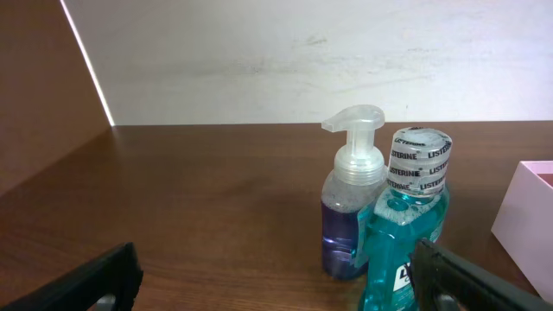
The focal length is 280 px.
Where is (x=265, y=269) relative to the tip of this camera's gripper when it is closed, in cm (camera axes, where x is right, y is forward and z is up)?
(-1.2, 20.6, -8.9)

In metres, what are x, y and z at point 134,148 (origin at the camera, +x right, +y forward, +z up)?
(-0.310, 0.604, 0.018)

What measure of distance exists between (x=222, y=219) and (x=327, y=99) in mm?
350

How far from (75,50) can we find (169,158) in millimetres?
363

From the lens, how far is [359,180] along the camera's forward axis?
0.746 feet

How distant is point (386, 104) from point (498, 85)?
0.667 feet

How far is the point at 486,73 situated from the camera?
0.520 metres

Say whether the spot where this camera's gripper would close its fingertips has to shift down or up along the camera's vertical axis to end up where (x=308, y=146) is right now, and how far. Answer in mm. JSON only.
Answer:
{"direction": "up", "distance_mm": 52}

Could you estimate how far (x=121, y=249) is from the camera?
8.6 cm

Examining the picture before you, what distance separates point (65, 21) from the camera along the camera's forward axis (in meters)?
0.608

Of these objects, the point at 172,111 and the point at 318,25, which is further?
the point at 172,111

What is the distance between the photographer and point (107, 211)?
41.5cm

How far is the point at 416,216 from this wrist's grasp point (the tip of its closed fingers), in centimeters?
10.7

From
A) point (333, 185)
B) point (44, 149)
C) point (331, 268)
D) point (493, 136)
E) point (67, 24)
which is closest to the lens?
point (333, 185)

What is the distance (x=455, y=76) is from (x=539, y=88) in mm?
150

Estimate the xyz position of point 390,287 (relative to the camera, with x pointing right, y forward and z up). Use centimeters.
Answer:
(7.4, 18.2, -8.6)

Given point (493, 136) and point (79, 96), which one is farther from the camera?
point (79, 96)

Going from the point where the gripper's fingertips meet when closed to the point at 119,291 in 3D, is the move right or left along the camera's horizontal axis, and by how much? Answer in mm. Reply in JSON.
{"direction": "left", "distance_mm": 47}

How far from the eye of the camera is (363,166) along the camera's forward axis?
0.741ft

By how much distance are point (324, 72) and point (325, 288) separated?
422mm

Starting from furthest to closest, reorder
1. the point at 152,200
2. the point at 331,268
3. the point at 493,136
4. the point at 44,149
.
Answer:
1. the point at 44,149
2. the point at 493,136
3. the point at 152,200
4. the point at 331,268

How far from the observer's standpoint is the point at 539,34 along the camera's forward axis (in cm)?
47.7

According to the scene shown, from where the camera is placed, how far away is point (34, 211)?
17.03 inches

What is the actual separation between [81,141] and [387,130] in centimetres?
68.6

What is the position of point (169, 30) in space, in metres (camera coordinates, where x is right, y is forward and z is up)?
(-0.224, 0.580, 0.261)

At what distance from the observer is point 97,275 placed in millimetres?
73

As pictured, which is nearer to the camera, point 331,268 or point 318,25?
point 331,268
